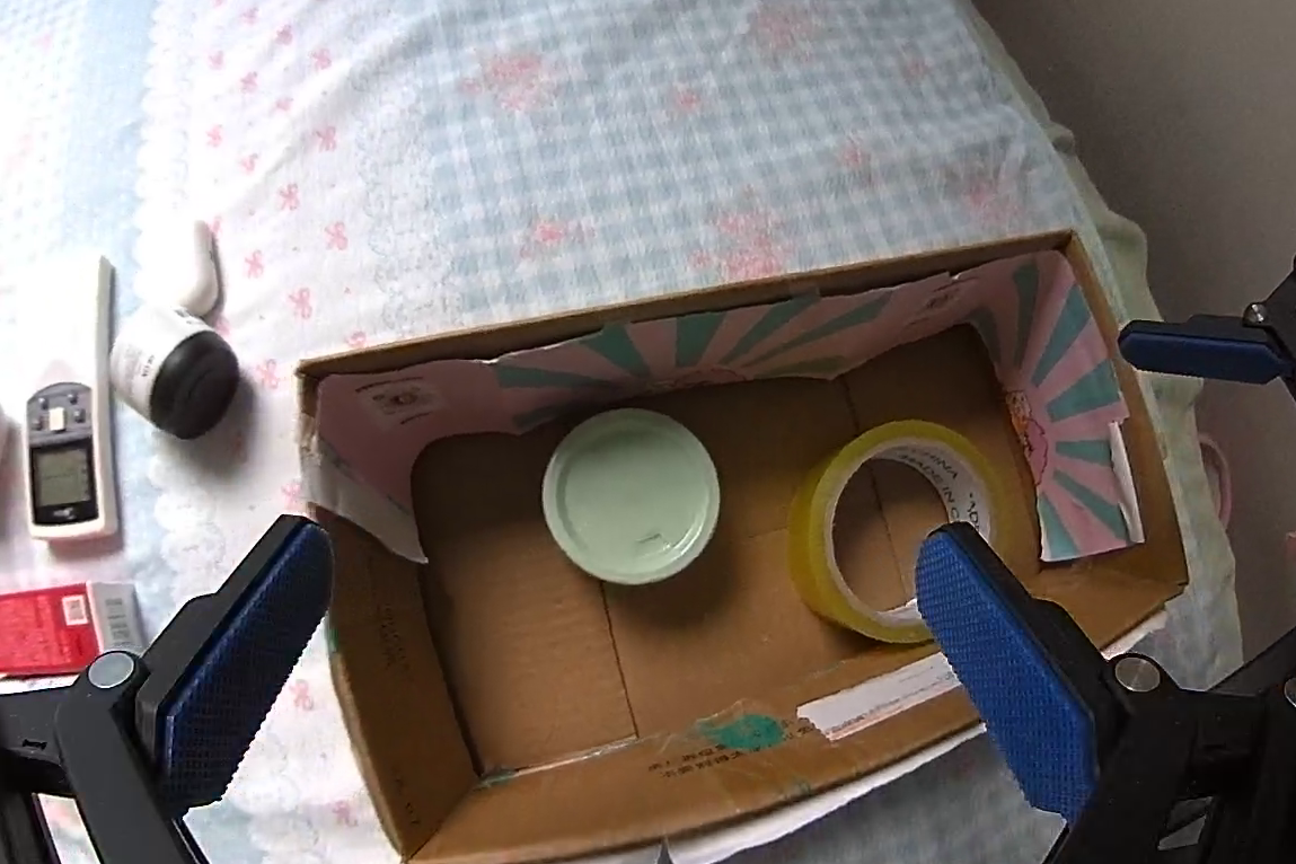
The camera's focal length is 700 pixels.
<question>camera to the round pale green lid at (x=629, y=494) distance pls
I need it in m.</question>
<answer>Approx. 0.265 meters</answer>
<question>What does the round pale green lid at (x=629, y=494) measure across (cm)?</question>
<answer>Approx. 6.9 centimeters</answer>
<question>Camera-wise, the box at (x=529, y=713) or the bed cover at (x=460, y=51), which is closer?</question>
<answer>The box</answer>
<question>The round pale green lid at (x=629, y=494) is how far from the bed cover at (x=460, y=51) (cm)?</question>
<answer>Approx. 26.8 centimeters</answer>
